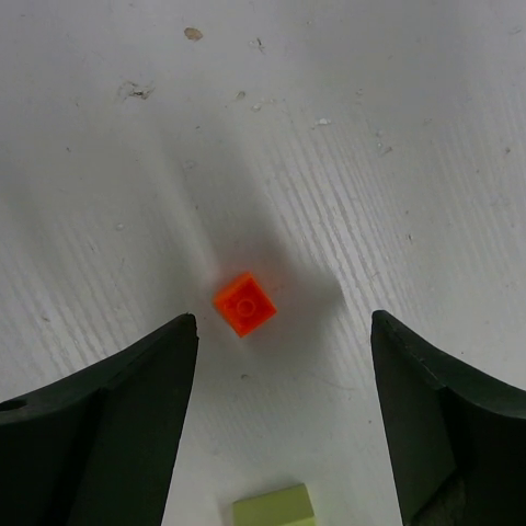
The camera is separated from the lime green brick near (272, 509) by 17 centimetres.
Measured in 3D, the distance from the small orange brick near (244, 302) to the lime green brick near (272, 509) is 9 centimetres.
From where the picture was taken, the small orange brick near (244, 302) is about 15 centimetres away.
